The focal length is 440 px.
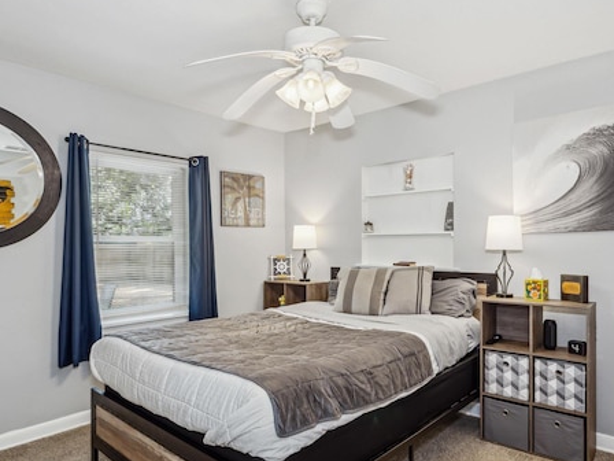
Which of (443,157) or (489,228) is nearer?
(489,228)

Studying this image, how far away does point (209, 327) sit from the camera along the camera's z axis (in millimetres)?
2845

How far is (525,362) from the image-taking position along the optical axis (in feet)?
8.58

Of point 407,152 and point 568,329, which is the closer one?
point 568,329

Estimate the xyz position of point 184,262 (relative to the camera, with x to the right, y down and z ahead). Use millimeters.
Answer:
(-1117, 304, 4155)

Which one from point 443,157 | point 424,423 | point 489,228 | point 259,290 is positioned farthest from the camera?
point 259,290

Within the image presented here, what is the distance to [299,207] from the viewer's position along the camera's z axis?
4.77m

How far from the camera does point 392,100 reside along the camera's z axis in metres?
3.74

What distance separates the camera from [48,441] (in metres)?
3.13

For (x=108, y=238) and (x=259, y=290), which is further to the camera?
(x=259, y=290)

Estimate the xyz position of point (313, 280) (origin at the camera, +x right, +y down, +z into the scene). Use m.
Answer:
(0.08, 0.53, 4.59)

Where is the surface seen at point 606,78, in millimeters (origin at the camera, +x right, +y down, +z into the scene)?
(1955, -989, 2707)

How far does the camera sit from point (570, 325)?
9.12 feet

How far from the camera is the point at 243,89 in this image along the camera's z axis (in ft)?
11.9

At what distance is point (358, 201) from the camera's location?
420 centimetres

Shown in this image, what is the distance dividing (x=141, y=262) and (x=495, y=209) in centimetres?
296

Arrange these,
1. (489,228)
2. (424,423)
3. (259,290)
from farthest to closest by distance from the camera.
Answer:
(259,290)
(489,228)
(424,423)

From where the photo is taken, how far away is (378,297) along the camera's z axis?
3.24 m

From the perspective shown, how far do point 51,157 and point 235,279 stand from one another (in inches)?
72.4

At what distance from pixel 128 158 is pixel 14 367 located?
5.74ft

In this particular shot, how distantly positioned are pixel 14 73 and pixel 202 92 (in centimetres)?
123

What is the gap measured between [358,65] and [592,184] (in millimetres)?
1764

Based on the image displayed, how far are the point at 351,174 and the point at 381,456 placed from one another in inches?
108
